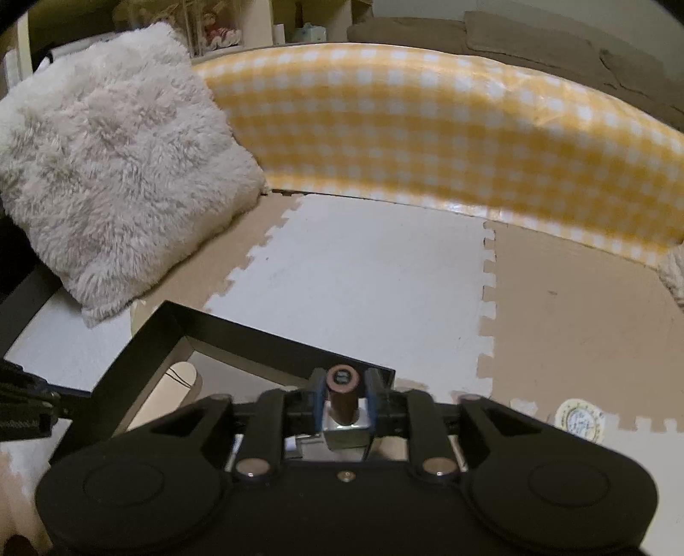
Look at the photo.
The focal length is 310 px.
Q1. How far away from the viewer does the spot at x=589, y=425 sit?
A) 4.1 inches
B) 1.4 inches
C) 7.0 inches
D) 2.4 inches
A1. C) 7.0 inches

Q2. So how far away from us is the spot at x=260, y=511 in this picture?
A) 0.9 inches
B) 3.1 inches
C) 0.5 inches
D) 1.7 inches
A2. D) 1.7 inches

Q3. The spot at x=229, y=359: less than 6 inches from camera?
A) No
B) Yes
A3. A) No

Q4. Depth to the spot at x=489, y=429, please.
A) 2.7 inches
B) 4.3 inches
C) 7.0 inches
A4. A) 2.7 inches

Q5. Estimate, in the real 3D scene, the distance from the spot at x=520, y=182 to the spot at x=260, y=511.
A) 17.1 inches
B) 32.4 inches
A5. A) 17.1 inches

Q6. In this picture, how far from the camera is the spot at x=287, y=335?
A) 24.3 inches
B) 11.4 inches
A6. B) 11.4 inches

